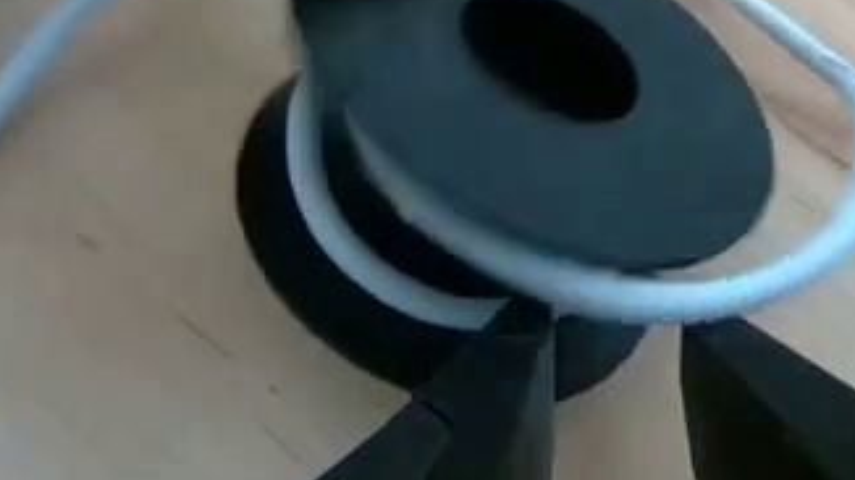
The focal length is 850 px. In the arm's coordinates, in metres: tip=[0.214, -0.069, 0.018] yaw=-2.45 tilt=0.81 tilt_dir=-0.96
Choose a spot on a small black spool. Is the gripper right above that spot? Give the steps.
Small black spool: at (470, 103)
Where the gripper would land: (624, 330)
Gap right in the picture ≈ -0.021 m
Gap up in the picture ≈ 0.022 m
Picture right, in the arm's axes = (cos(yaw), sin(yaw)) = (cos(-2.45), sin(-2.45)) = (-0.770, -0.638)
Picture up, in the arm's axes = (-sin(yaw), cos(yaw)) = (0.638, -0.770)
Move = gap right · picture right + gap up · picture up = -0.021 · (-0.770, -0.638) + 0.022 · (0.638, -0.770) = (0.030, -0.004) m
Goal = tip + move = (0.214, -0.069) + (0.030, -0.004) = (0.244, -0.073) m
Distance to move = √(0.030² + (-0.004)²) = 0.030 m
Lined up (within 0.02 m)? 0.030 ≥ 0.02, so no
